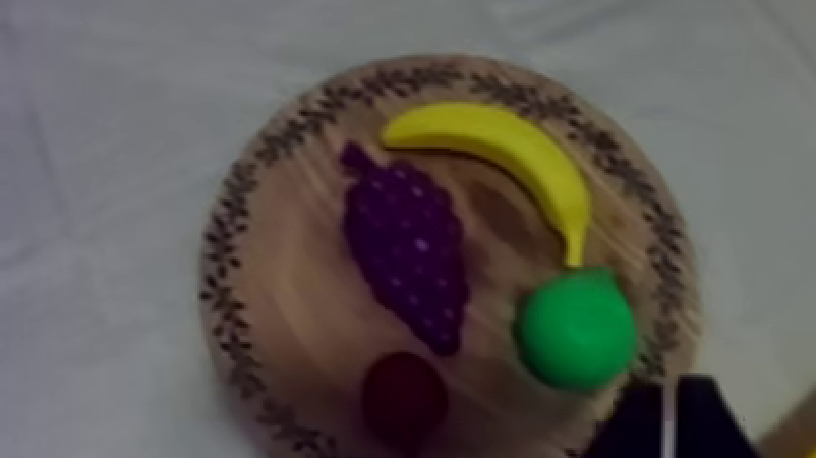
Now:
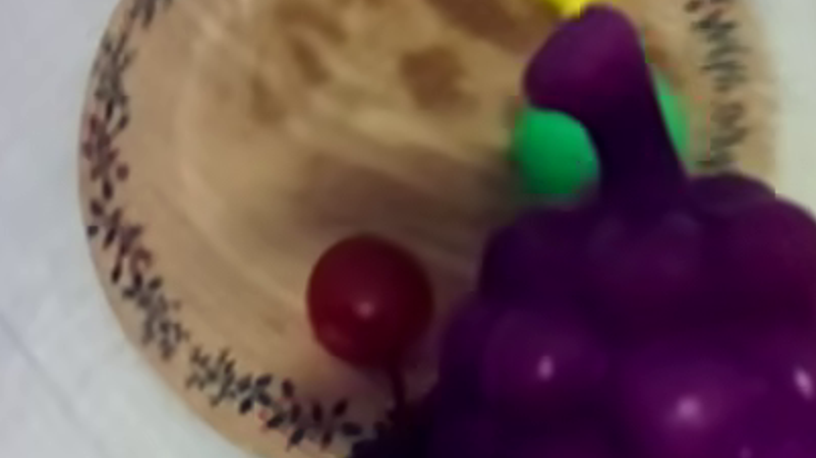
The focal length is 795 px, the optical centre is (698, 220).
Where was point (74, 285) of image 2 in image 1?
[182, 330]
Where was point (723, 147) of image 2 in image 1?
[657, 351]
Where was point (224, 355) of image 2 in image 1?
[289, 408]
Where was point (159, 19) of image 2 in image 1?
[279, 163]
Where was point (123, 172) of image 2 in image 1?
[235, 262]
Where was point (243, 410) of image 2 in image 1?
[295, 448]
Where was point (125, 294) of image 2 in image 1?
[222, 346]
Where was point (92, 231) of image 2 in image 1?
[205, 296]
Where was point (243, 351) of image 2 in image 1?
[303, 410]
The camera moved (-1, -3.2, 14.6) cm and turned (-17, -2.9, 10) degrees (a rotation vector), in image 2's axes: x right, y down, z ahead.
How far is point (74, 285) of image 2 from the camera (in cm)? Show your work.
In image 1: (182, 330)
Lens distortion: too large to triangulate
Depth ~ 25.9 cm
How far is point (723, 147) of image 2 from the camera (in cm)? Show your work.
In image 1: (657, 351)
Lens distortion: small
Corrected for the turn = (657, 351) rotated by (17, 2.9, -10) degrees = (700, 116)
Shift in y = 116 - 147 = -31 px
Pixels from centre = 116 - 220 = -104 px
Depth = (focal length * move down - pixels from centre * move ahead) / shift = (795 * (-3.2) - (-104) * 14.6) / (-31) = (-2544 - (-1518.4)) / (-31) = -1025.6 / (-31) = 33.1 cm
